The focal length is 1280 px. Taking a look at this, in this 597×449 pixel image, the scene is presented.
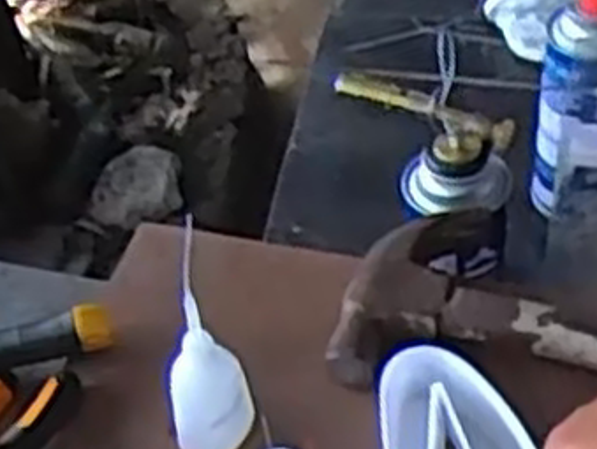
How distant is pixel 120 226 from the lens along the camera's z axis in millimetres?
1665

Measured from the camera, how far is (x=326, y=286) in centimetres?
71.9

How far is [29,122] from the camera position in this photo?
1742mm

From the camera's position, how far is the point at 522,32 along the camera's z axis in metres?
1.135

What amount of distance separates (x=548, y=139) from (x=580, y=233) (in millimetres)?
205

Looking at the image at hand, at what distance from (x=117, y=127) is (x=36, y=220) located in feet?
0.551

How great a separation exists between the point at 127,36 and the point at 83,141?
245 millimetres

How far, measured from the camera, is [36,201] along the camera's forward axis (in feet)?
5.696

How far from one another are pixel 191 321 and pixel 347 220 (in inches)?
17.88

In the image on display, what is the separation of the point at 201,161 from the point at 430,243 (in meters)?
1.030

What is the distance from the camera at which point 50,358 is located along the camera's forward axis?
0.694 meters

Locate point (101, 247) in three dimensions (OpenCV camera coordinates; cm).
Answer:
(-25.8, 3.0, 166.5)

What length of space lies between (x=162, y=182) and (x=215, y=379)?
42.75 inches

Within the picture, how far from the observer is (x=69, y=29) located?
1.964 meters

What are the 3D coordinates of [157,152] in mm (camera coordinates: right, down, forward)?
(-186, -95, 1698)

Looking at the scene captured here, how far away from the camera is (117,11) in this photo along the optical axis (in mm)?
1990

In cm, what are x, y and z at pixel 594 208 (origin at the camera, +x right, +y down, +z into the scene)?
(17.3, -0.9, 76.3)

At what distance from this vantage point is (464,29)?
1197 mm
